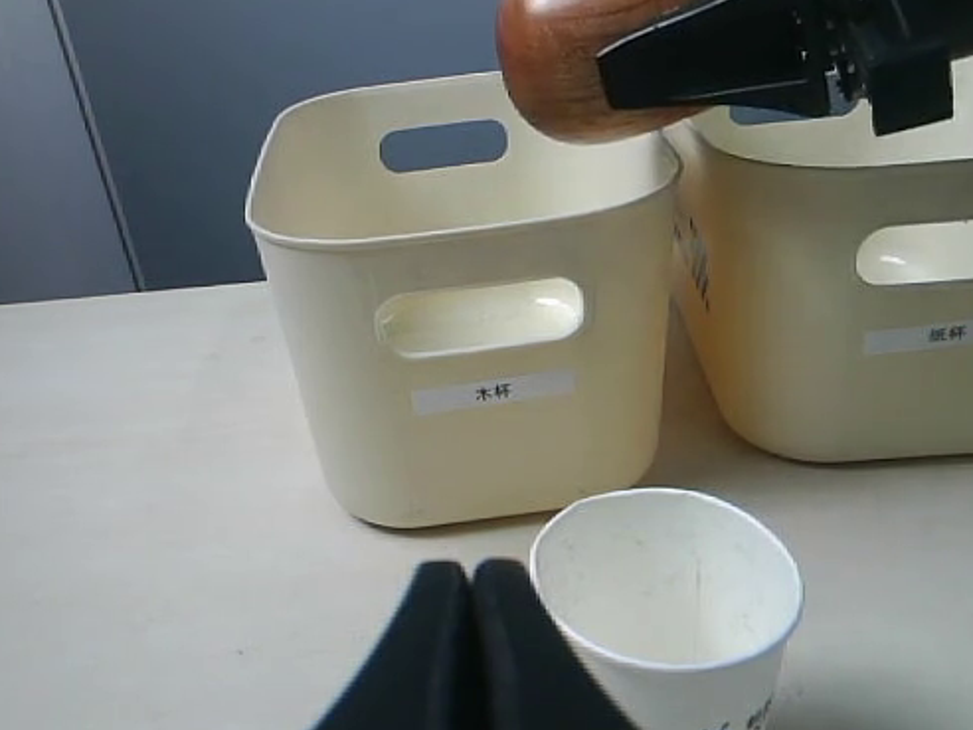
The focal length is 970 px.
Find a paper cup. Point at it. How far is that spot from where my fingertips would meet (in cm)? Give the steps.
Where the fingertips would meet: at (470, 635), depth ≈ 12.0 cm
Paper cup: at (669, 628), depth ≈ 32.4 cm
Forward = object depth - fingertip depth = 32.4 - 12.0 = 20.4 cm
Right of the fingertips ≈ 6.9 cm
Down from the fingertips ≈ 5.2 cm
Total distance = √(forward² + right² + down²) = √(20.4² + 6.9² + 5.2²) = 22.2 cm
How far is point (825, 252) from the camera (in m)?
0.403
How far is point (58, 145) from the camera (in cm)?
102.2
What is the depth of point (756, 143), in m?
0.548
